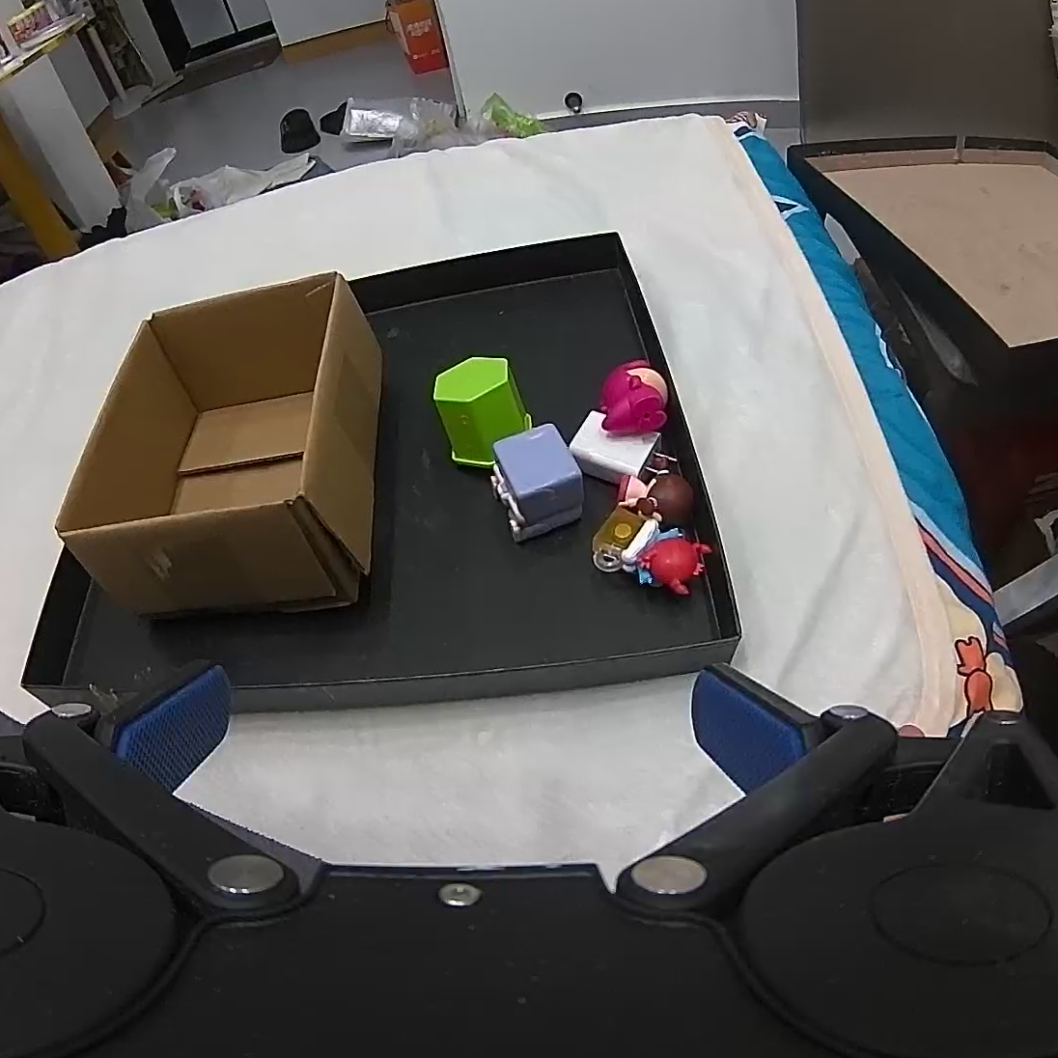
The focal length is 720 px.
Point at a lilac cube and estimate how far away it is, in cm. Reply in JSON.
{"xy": [537, 478], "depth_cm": 39.5}
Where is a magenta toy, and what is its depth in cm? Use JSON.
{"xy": [633, 395], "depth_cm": 41.8}
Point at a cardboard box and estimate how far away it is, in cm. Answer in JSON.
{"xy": [221, 487], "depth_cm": 48.8}
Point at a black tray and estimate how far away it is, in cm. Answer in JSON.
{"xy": [462, 613], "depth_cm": 40.4}
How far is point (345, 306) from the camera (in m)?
0.453
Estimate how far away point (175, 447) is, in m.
0.506
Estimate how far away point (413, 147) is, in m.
1.577
